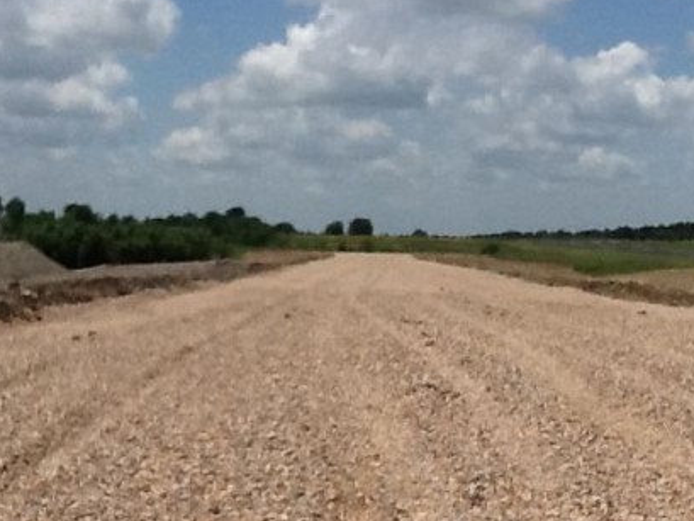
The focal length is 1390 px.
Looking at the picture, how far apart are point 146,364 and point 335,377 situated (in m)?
2.81

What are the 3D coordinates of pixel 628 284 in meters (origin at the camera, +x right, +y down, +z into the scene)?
(9.01, 0.75, 44.23)

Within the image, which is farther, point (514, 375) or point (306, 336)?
point (306, 336)

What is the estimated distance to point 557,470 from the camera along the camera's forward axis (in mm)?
11256

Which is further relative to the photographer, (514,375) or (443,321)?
(443,321)

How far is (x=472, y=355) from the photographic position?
1898cm

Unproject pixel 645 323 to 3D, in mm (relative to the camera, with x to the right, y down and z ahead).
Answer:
(5329, 1116, 24633)

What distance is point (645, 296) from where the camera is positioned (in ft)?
128

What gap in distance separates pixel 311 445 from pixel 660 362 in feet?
22.1

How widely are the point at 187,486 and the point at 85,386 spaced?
530 cm

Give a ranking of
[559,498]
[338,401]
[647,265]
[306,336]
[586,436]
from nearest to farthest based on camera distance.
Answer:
[559,498], [586,436], [338,401], [306,336], [647,265]

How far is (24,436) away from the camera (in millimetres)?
12758

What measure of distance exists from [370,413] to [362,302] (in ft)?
57.7

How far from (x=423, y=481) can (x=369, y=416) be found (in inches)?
119

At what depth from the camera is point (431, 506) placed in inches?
403

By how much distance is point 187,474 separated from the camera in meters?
11.3

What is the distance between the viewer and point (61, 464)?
460 inches

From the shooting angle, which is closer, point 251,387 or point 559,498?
point 559,498

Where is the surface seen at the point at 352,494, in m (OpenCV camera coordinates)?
(0.04, 1.80, 10.64)

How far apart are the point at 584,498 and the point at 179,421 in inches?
190

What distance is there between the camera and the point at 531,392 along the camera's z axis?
15.2m

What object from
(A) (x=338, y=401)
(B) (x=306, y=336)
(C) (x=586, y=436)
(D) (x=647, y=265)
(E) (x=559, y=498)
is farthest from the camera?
(D) (x=647, y=265)

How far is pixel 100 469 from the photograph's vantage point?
11523 millimetres
